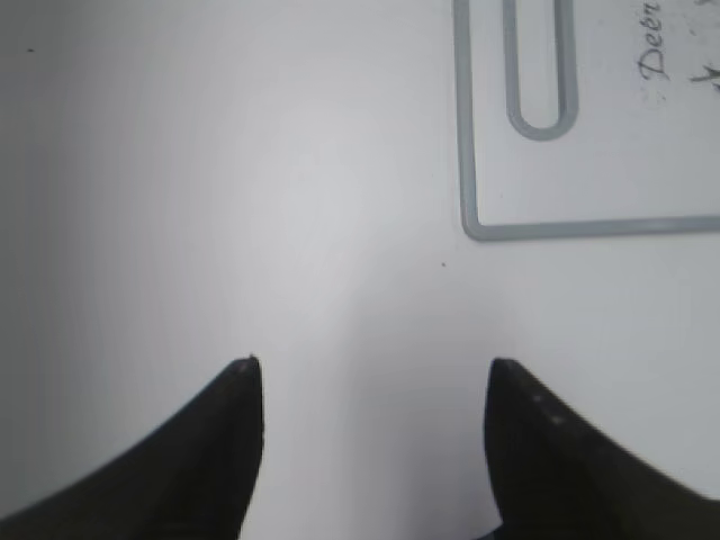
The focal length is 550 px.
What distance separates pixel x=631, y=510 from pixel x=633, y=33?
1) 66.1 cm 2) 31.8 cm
2

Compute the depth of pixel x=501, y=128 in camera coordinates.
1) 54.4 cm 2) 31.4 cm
2

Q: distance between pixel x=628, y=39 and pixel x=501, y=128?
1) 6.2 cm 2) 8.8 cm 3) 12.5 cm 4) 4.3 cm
2

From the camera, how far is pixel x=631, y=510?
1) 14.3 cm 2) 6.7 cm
2

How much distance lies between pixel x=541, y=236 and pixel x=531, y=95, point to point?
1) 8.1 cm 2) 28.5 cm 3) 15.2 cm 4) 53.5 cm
1

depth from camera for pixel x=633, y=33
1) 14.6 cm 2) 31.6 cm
2

